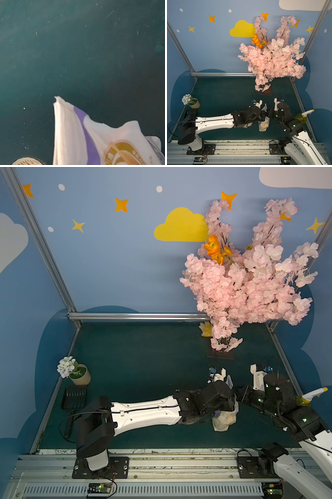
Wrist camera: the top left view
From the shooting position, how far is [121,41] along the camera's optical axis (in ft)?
1.113

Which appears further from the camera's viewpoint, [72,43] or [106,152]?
[72,43]

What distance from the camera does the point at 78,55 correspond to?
0.371 m

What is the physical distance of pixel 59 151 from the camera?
99mm

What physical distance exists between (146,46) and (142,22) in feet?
0.135

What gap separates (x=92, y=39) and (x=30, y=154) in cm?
23.0

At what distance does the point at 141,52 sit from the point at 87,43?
99mm

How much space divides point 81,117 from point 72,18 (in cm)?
31.5

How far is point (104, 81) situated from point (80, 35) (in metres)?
0.107

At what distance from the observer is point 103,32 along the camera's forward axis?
1.187 ft

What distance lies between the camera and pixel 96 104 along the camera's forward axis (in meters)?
0.322

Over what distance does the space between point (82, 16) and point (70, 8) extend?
0.039 m

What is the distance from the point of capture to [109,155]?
0.428ft

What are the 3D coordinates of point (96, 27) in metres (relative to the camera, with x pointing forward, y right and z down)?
(0.372, 0.023, -0.090)

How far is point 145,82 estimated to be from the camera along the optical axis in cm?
29.8

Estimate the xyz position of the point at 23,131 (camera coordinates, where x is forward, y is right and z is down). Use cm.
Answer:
(37.6, -12.1, 9.3)

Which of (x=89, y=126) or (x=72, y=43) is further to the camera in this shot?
(x=72, y=43)

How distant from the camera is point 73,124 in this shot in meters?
0.114

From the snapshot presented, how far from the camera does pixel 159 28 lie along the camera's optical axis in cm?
31.6

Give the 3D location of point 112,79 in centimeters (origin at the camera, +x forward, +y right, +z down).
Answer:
(32.5, 4.6, -0.3)
